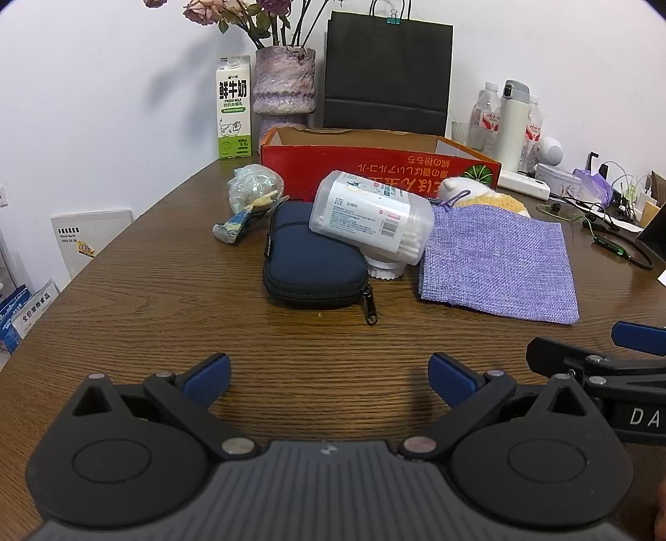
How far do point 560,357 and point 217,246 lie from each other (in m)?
0.282

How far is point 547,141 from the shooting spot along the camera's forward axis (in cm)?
59.8

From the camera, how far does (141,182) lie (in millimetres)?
750

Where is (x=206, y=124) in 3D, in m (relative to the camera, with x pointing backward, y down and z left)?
(-0.671, -0.390, 0.312)

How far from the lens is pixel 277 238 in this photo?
0.766 feet

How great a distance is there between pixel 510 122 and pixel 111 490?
737 millimetres

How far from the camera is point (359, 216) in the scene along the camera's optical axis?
8.11 inches

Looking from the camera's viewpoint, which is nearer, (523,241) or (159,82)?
(523,241)

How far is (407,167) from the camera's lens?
1.202ft

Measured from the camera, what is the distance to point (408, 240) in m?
0.209

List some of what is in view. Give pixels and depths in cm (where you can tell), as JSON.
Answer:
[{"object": "open red cardboard box", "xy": [375, 162], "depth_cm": 36.1}, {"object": "black paper bag", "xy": [387, 71], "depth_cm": 51.4}, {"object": "crumpled plastic wrapper", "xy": [250, 196]}, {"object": "milk carton", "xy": [234, 108], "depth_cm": 56.4}, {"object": "navy zip case", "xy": [310, 258], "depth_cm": 21.1}, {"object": "purple woven pouch", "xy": [498, 260], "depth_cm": 22.6}]

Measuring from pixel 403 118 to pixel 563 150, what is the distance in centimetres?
53.9

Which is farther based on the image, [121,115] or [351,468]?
[121,115]

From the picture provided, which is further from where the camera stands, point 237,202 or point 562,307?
point 237,202

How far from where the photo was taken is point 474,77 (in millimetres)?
585

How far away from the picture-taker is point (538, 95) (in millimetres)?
581

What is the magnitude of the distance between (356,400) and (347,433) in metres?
0.020

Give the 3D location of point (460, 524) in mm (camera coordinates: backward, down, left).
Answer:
(-35, 40, -21)
